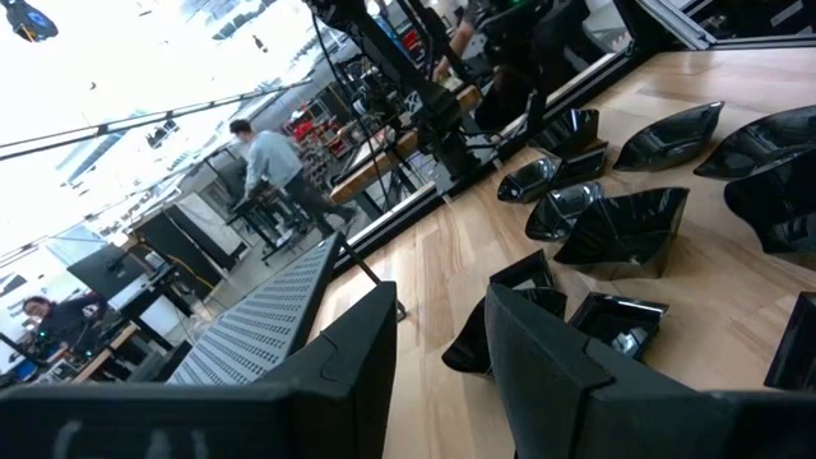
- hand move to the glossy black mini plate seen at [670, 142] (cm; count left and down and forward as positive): (-24, 0, 31)
